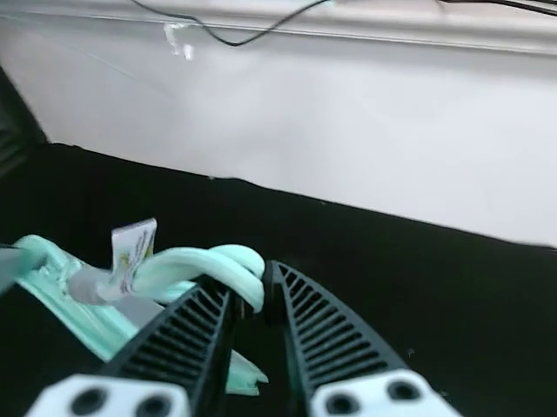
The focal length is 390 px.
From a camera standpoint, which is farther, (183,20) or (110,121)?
(110,121)

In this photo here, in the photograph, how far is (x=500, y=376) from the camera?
378 millimetres

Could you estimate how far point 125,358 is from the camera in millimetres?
85

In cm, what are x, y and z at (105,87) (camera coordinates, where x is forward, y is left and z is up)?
(55.7, 23.7, 16.2)

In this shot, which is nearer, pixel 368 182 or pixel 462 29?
pixel 462 29

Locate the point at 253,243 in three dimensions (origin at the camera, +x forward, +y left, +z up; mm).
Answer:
(534, 28, -56)

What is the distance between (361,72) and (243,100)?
0.497ft

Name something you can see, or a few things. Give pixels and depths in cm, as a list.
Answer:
- white wall (348,114): 43.5 cm

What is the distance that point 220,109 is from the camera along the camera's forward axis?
1.658 ft

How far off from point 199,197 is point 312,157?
0.202 metres

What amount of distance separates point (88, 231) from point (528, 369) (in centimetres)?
58.3

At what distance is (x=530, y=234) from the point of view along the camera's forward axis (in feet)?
1.572

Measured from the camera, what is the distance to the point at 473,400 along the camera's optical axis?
36.7 centimetres

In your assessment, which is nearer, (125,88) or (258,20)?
(258,20)

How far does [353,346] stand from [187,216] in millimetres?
519

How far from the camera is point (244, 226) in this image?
0.558m

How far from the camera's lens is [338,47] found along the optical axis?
0.376 meters

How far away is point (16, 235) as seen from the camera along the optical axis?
614mm
